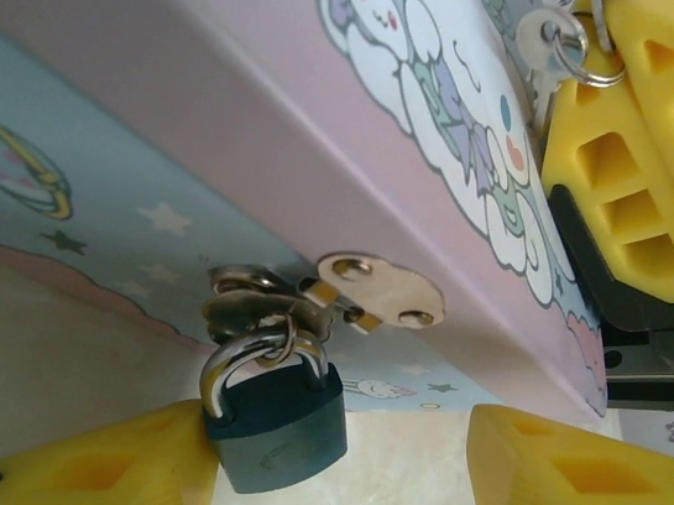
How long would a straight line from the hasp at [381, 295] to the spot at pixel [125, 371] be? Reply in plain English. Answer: Measured in 3D, the distance from the hasp at [381, 295] to the spot at pixel [125, 371] is 6.4 cm.
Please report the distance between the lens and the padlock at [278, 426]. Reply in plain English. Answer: The padlock at [278, 426] appears at a camera distance of 8.0 cm.
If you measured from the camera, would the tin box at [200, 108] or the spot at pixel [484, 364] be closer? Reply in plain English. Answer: Between the tin box at [200, 108] and the spot at pixel [484, 364], the lens is nearest to the tin box at [200, 108].
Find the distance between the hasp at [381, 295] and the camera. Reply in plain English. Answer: From where the picture was taken, the hasp at [381, 295] is about 6.6 cm away.
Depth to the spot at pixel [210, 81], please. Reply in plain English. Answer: The spot at pixel [210, 81] lies at roughly 4.1 cm from the camera.
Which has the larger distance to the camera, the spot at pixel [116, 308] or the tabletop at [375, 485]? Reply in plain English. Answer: Given the spot at pixel [116, 308] and the tabletop at [375, 485], the farther one from the lens is the tabletop at [375, 485].
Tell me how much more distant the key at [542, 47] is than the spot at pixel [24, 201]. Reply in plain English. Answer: From the camera, the key at [542, 47] is more distant than the spot at pixel [24, 201] by 2.4 cm.
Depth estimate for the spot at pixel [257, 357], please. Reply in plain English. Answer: The spot at pixel [257, 357] is at a depth of 7.6 cm.
